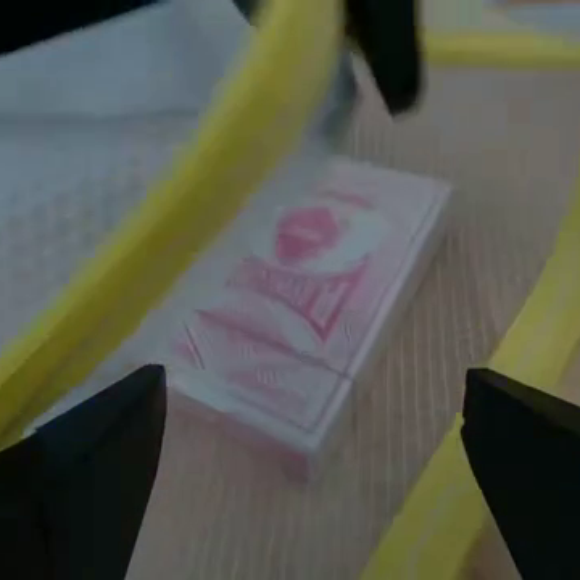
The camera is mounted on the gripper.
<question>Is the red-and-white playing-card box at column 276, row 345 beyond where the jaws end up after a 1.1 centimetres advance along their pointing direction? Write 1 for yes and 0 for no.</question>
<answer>1</answer>
